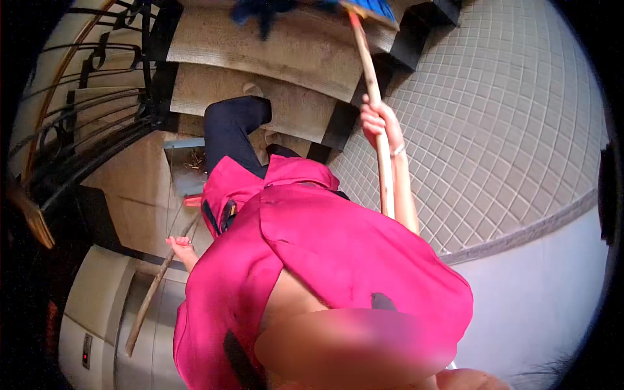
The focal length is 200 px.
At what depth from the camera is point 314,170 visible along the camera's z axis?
0.516m

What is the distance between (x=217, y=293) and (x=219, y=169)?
36.9 cm

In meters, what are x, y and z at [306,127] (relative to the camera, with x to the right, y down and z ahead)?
(-0.026, -0.356, 1.012)

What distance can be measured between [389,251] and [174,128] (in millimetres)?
1370

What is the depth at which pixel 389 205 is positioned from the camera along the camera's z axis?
332 millimetres

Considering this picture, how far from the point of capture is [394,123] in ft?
1.106

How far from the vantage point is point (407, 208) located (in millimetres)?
370

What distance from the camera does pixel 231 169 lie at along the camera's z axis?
469 mm

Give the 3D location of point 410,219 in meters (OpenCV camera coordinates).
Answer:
(0.204, 0.051, 0.371)

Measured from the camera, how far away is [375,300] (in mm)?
159

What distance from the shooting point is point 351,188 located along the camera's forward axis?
39.82 inches

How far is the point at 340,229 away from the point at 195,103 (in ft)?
3.388

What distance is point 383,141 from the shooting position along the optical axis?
1.114 ft

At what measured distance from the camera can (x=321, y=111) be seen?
3.308 feet

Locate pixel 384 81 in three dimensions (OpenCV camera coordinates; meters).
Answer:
(0.364, -0.557, 0.818)

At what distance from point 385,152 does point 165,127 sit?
4.203ft

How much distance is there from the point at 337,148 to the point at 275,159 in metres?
0.742

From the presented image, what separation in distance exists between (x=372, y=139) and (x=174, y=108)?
3.394 feet
